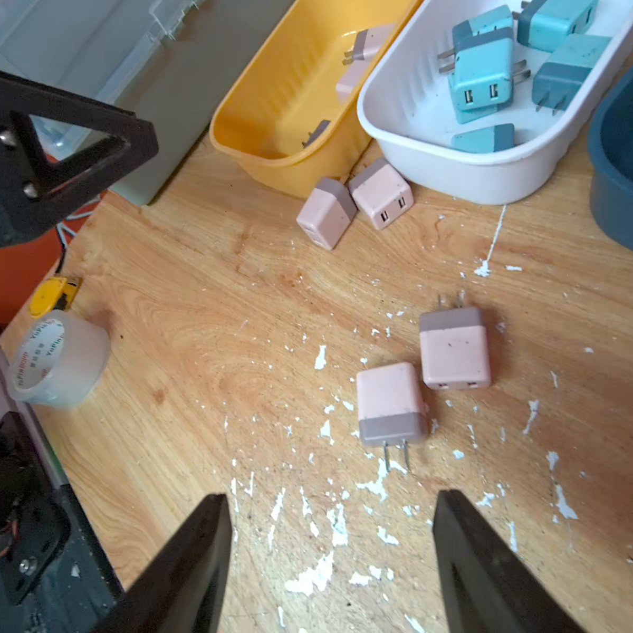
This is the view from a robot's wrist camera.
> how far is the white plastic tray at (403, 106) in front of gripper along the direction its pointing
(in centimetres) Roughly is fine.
32 cm
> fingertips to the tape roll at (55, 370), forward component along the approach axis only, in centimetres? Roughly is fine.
23 cm
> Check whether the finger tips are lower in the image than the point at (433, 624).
No
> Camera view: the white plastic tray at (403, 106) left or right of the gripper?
Right
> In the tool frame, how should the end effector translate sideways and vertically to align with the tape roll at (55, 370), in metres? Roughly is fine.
Left: 0.28 m, then down: 0.13 m
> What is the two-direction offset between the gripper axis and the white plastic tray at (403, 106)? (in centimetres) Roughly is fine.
Right: 7 cm, then up: 10 cm
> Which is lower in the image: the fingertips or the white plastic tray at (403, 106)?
The fingertips
